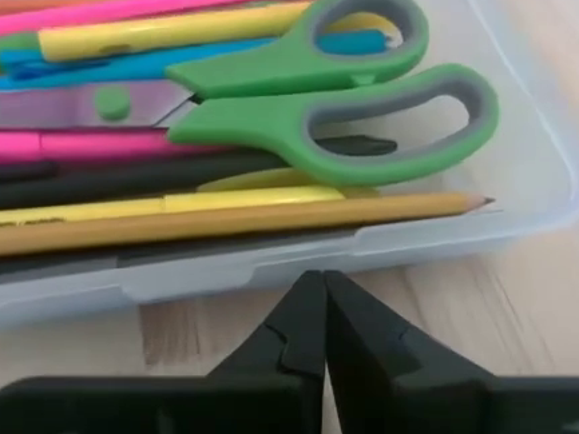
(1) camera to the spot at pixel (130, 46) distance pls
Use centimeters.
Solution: 12.2
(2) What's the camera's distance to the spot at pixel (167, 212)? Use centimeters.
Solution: 10.8
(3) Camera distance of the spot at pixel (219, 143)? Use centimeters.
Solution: 11.4
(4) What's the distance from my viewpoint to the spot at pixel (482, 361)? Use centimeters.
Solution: 12.8
